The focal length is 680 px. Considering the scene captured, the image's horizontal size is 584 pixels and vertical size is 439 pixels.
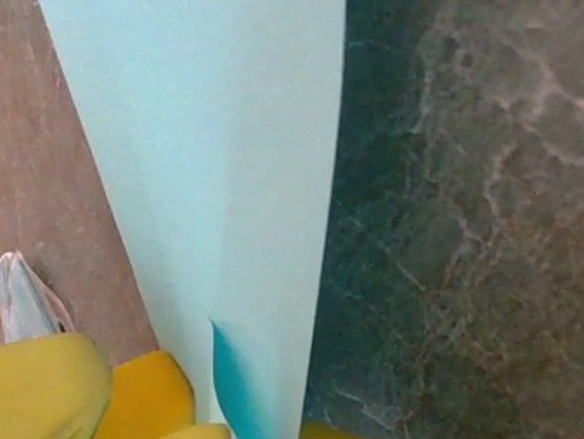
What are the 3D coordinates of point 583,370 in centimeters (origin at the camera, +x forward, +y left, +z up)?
(7.3, -3.1, -1.6)

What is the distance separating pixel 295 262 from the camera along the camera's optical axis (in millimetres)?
108

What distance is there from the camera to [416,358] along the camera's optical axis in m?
0.094

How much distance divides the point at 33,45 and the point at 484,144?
0.150m

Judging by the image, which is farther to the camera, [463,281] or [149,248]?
[149,248]

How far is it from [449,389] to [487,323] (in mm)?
14

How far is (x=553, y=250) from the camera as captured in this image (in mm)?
72

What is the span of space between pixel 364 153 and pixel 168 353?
0.092m

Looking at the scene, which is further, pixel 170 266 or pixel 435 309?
pixel 170 266

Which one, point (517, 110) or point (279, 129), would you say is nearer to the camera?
point (517, 110)

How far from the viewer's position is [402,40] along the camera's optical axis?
79mm

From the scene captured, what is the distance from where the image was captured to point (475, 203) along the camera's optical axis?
0.078 meters

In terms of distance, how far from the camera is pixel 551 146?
0.223 ft

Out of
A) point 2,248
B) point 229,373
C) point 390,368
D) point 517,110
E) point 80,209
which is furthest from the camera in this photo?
point 2,248

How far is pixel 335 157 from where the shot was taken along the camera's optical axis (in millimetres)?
95

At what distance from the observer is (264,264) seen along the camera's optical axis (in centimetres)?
11.5

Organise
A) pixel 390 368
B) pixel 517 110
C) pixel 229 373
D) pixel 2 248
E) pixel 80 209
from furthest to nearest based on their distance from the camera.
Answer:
pixel 2 248
pixel 80 209
pixel 229 373
pixel 390 368
pixel 517 110

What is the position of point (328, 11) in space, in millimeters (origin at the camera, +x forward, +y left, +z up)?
(85, -5, 26)

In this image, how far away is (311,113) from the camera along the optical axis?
94mm

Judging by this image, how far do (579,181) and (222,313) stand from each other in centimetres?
7.9

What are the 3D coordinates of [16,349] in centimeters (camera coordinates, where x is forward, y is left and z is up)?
(12.9, 5.3, -2.5)

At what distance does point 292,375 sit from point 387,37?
60 millimetres

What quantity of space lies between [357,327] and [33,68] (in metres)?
0.136
